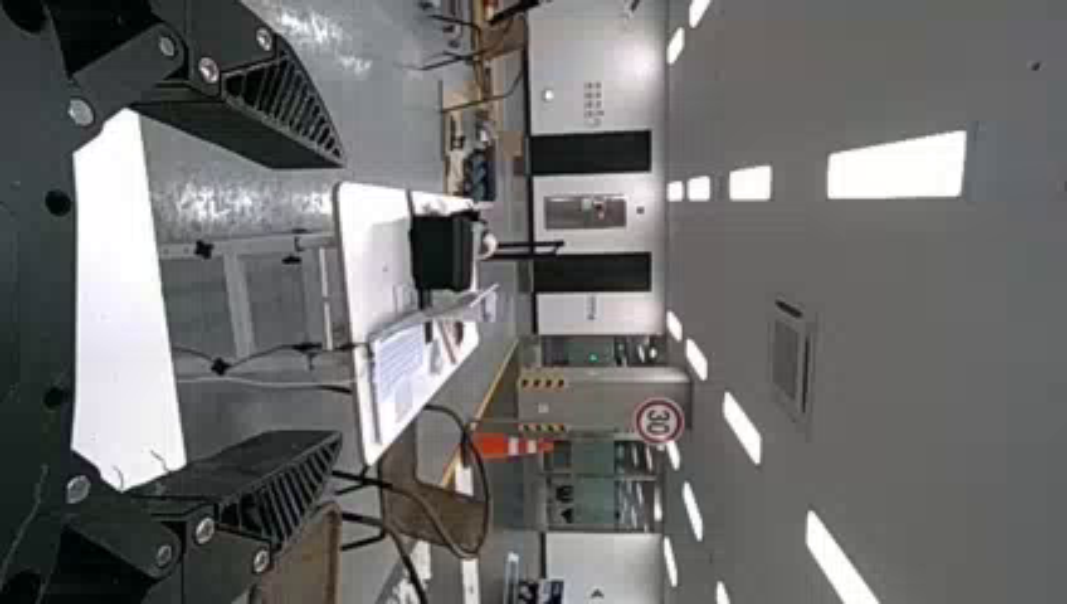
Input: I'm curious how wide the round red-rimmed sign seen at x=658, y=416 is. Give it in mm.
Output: About 437 mm, judging by the image.
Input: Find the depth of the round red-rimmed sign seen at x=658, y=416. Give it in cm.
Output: 495 cm, roughly.
